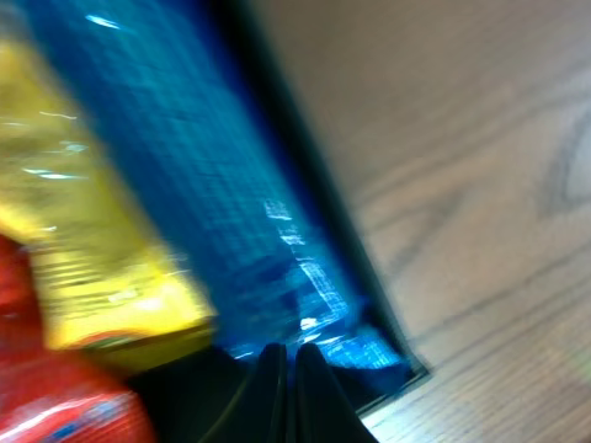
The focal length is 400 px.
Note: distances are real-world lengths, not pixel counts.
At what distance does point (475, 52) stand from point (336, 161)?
7.8 cm

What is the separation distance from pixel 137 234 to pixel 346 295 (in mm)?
61

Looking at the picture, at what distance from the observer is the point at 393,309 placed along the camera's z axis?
7.77 inches

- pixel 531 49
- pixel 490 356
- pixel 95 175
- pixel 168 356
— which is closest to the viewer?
pixel 95 175

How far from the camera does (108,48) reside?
3.05 inches

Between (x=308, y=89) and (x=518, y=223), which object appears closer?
(x=308, y=89)

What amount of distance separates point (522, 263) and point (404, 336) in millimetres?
72

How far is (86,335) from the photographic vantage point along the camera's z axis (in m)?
0.123

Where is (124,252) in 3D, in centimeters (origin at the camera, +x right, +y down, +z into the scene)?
(-4.9, 0.9, 11.4)

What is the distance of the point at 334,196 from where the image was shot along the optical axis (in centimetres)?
17.9

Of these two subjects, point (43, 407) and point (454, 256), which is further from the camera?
point (454, 256)

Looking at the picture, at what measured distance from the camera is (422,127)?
0.179 metres

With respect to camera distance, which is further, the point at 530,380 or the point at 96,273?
the point at 530,380

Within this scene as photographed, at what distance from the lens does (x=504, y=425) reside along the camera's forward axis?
22.8 cm

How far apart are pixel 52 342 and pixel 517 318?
0.215 m

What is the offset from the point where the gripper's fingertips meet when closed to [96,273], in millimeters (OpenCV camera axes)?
(-55, -19, 20)

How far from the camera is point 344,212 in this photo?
18.1cm

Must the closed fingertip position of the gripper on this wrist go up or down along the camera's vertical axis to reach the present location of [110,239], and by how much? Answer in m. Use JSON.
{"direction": "up", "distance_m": 0.029}

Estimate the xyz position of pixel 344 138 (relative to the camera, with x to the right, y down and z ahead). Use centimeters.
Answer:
(2.1, -3.6, 17.4)

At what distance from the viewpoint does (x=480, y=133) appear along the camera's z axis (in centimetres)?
18.6

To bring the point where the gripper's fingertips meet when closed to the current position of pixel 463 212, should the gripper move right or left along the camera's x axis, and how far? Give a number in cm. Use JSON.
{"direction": "right", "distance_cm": 8.3}

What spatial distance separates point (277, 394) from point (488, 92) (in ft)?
0.555

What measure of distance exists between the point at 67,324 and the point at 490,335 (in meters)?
0.198

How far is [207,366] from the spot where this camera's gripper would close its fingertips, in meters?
0.077

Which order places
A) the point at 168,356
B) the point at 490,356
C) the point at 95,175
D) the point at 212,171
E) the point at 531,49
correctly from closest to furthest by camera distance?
1. the point at 212,171
2. the point at 95,175
3. the point at 168,356
4. the point at 531,49
5. the point at 490,356

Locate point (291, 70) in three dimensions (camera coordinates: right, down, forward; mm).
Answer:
(-2, -62, 163)

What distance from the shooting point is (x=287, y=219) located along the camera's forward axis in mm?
93
